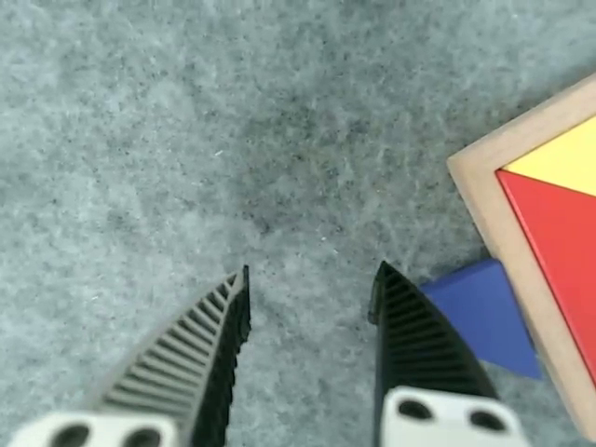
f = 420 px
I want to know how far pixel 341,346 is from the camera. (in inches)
Somewhere near 5.4 in.
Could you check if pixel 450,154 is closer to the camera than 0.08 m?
no
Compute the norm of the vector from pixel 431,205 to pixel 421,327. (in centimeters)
Looks like 4.2 cm.
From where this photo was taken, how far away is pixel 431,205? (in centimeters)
12.7 cm.
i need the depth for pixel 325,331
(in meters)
Its depth is about 0.136 m.
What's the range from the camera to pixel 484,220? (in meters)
The depth is 0.122 m.
